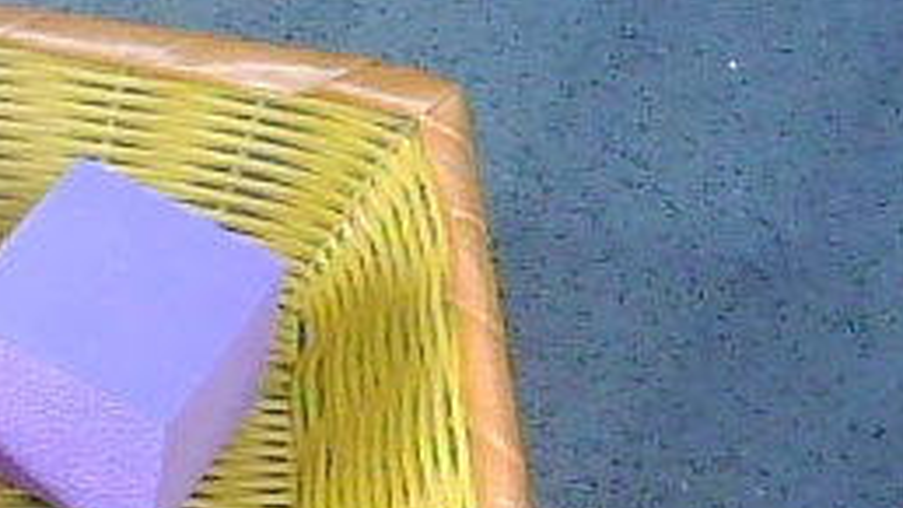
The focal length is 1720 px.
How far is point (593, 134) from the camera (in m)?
0.56
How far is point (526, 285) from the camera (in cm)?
52.0
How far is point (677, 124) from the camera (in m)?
0.57
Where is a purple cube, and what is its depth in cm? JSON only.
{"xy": [110, 334], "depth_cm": 39.6}
